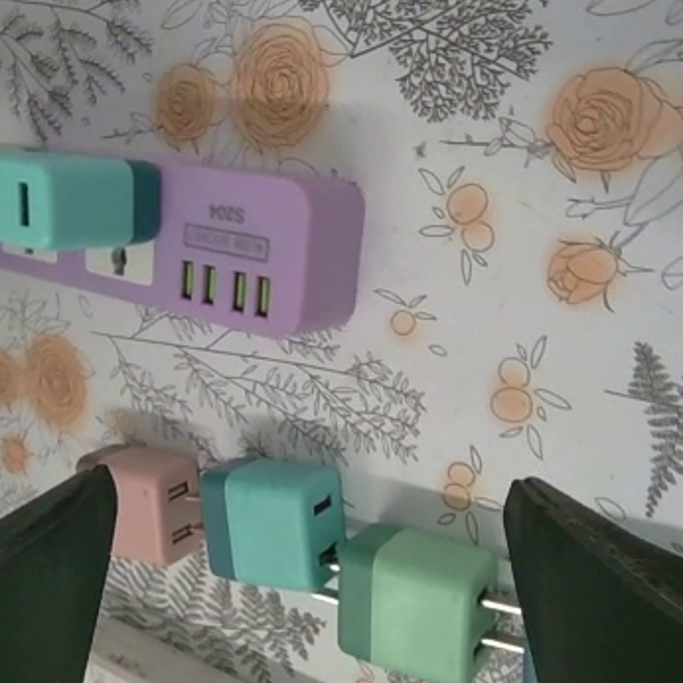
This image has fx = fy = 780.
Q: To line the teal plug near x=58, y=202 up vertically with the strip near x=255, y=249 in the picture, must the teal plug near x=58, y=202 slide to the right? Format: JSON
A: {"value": "yes"}
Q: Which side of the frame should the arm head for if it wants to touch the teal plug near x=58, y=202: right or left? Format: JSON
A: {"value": "left"}
